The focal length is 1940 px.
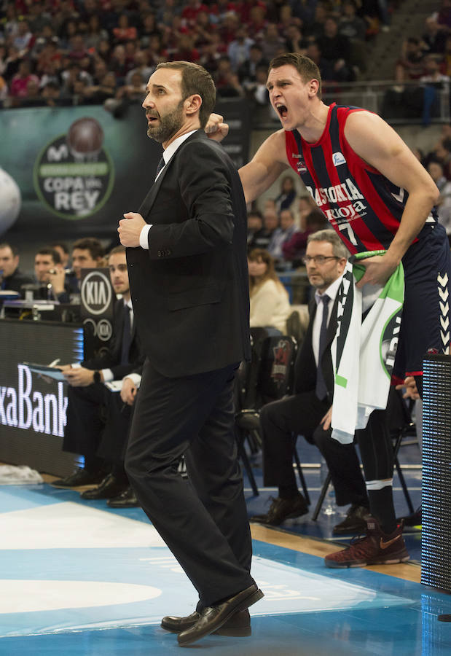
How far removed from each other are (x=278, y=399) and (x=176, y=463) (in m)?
5.89

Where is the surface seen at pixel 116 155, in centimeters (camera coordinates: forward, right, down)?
(2992, -169, -266)

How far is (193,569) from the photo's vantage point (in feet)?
19.7

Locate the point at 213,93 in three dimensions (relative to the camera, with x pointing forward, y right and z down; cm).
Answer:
(646, -4, -78)

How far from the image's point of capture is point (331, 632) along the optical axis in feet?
21.3

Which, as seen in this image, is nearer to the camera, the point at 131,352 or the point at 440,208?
the point at 131,352

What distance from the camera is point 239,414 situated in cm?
1184

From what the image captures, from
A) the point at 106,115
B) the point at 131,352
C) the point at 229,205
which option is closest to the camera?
the point at 229,205

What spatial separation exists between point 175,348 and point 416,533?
4.19 meters

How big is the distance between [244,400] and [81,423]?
43.0 inches

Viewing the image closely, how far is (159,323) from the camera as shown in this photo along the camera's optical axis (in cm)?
614

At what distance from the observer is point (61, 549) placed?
9047 mm

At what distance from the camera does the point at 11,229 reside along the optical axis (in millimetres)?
31203

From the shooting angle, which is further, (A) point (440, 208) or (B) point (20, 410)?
(A) point (440, 208)

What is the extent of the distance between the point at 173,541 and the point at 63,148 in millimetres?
25190

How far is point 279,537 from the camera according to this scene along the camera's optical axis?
9.80 meters

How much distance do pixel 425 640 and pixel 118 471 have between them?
5.16 metres

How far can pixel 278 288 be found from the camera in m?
16.1

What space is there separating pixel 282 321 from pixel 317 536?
6.44m

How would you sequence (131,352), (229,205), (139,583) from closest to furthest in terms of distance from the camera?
(229,205) → (139,583) → (131,352)

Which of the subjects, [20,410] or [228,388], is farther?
[20,410]

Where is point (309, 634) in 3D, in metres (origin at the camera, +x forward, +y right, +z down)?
(6.41, 0.28, 1.02)

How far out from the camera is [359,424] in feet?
26.6
